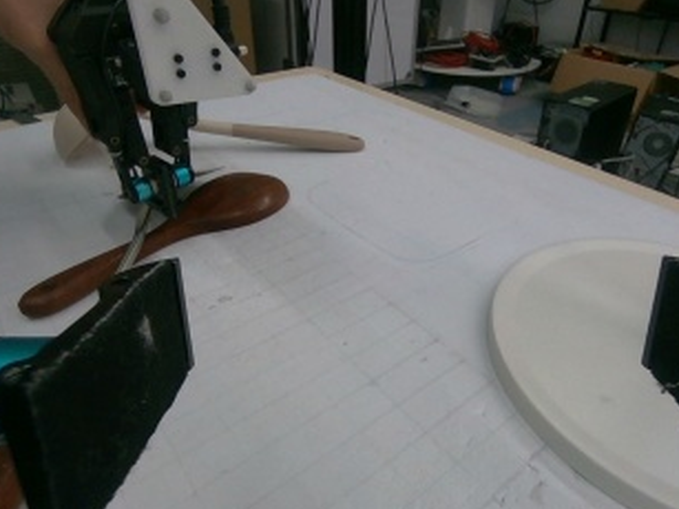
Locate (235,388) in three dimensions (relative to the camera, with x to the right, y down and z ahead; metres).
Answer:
(-0.052, 0.067, 0.243)

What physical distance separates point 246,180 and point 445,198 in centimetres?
16.7

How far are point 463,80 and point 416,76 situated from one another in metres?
0.275

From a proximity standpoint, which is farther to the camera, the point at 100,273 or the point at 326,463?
the point at 100,273

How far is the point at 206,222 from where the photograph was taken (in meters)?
0.359

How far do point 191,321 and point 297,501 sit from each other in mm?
128

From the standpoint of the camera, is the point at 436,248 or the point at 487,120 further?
the point at 487,120

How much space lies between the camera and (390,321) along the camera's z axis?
0.922ft

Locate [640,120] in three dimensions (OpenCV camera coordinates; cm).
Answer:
(96.0, -42.8, 147.4)

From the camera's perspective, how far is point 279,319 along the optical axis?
284 millimetres

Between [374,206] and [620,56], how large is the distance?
2.579 meters

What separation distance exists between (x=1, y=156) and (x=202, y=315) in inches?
13.68

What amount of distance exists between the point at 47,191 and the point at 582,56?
2523 mm

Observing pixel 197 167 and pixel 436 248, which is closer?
pixel 436 248

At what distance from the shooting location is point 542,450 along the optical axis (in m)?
0.210

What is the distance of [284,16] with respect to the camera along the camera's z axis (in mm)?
2085

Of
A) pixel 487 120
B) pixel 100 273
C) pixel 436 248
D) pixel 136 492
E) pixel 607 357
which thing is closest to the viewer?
pixel 136 492

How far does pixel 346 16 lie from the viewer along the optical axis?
4.595 ft

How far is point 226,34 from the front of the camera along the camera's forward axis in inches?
10.51

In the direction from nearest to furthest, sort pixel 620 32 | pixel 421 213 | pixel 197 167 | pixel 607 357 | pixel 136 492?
pixel 136 492, pixel 607 357, pixel 421 213, pixel 197 167, pixel 620 32

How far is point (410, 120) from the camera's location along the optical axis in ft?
1.843

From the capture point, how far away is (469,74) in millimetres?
2605

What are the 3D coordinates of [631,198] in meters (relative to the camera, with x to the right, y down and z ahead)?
(0.254, -0.049, 0.403)
